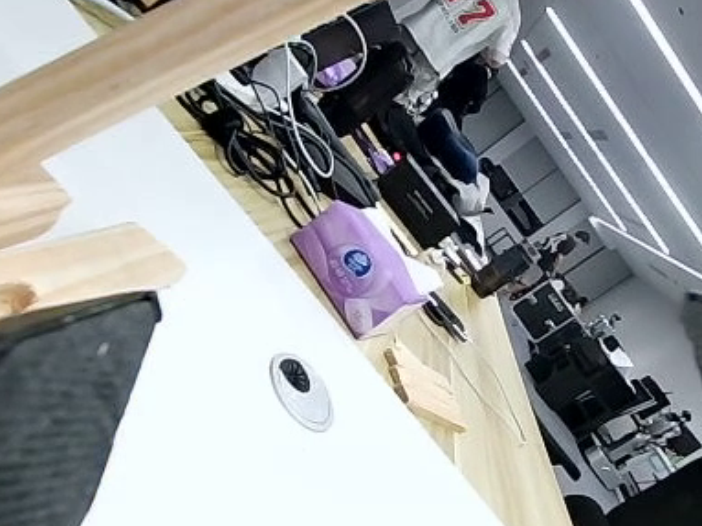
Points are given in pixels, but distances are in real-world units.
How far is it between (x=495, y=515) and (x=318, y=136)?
0.51 metres

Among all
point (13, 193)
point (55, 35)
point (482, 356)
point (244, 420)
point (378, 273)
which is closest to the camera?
point (13, 193)

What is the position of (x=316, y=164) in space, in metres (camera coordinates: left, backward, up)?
(0.040, -0.677, 0.118)

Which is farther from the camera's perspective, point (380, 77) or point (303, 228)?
point (380, 77)

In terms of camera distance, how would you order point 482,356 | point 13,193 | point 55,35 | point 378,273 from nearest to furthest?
1. point 13,193
2. point 55,35
3. point 378,273
4. point 482,356

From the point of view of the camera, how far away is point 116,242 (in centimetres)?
27.1

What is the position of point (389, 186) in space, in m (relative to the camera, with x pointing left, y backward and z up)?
(-0.079, -1.122, 0.155)

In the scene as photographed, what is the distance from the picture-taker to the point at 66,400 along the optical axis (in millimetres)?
75

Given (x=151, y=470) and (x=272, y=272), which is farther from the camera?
(x=272, y=272)

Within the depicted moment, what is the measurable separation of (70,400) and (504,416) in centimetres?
78.0

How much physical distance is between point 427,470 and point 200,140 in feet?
1.12

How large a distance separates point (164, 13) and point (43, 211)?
0.10m

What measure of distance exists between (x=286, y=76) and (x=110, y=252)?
1.475 feet

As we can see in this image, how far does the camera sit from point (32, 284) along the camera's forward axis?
0.21m

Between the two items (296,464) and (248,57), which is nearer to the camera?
(248,57)

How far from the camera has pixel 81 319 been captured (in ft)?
0.26

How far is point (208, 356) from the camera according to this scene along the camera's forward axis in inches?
12.09

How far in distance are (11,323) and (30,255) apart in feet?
0.55

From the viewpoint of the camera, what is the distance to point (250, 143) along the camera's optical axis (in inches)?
22.36

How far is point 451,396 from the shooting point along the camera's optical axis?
61.2 centimetres

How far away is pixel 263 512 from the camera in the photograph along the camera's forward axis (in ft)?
0.87

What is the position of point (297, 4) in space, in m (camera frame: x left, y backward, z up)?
(0.015, -0.166, 0.075)

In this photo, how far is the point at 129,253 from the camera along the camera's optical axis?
0.898 feet
